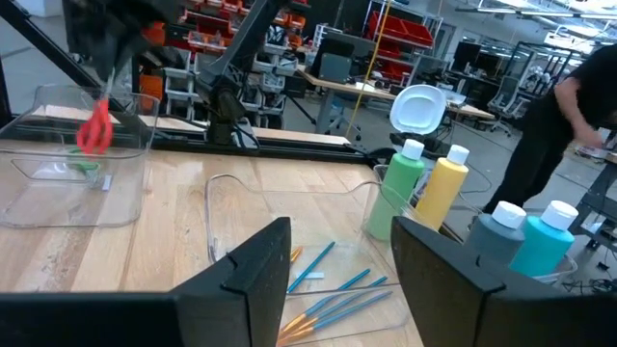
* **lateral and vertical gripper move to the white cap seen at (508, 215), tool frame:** 199 millimeters to the right / 99 millimeters down
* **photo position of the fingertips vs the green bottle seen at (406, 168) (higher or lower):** lower
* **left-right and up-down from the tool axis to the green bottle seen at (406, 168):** 128 millimeters to the right / 94 millimeters down
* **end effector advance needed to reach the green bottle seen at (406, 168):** 330 millimeters
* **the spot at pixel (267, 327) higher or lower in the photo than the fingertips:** lower
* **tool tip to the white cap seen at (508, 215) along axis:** 195 millimeters
